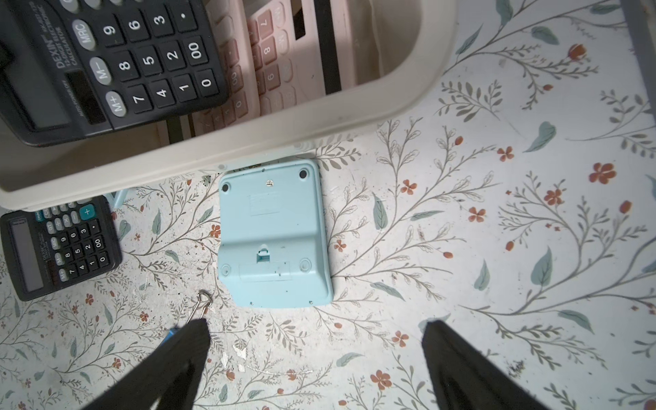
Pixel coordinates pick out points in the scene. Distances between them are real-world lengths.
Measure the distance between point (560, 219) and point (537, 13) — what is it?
0.163 meters

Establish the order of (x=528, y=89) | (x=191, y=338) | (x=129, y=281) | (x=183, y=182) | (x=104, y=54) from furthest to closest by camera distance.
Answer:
(x=129, y=281), (x=183, y=182), (x=528, y=89), (x=104, y=54), (x=191, y=338)

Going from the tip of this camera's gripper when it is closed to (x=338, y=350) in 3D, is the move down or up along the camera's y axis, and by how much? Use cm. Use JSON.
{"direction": "down", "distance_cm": 10.1}

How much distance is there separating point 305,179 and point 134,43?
16.2cm

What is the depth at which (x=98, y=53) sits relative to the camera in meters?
0.163

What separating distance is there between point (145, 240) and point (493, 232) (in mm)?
410

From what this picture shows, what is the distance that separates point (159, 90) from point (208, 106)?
3.5 centimetres

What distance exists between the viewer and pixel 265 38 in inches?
7.79

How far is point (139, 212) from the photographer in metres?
0.316

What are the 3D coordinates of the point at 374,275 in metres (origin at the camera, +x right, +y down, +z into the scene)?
(0.059, 0.072, 0.237)

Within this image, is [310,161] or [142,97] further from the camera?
[310,161]

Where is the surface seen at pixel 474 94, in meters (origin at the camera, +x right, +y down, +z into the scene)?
(0.142, -0.090, 0.208)

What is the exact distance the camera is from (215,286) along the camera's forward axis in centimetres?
28.8

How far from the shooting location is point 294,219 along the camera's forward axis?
0.229m

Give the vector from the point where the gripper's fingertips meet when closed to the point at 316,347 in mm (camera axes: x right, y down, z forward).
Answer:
(-2, 101, 160)

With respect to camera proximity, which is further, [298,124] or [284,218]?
[284,218]

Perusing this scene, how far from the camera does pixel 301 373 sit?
0.855 ft

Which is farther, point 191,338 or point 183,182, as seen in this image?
point 183,182

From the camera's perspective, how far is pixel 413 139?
22.3cm

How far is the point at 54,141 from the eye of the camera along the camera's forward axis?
0.556 feet

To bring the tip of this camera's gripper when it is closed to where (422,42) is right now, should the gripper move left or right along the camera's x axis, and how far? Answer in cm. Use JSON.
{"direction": "right", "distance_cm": 3.9}

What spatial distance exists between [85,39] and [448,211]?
12.28 inches

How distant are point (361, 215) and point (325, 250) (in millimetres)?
50

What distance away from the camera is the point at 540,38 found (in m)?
0.194

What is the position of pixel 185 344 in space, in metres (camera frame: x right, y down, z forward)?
(-0.045, 0.045, 0.077)

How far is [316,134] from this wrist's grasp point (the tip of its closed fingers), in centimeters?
7.7

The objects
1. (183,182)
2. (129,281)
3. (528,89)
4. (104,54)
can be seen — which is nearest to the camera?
(104,54)
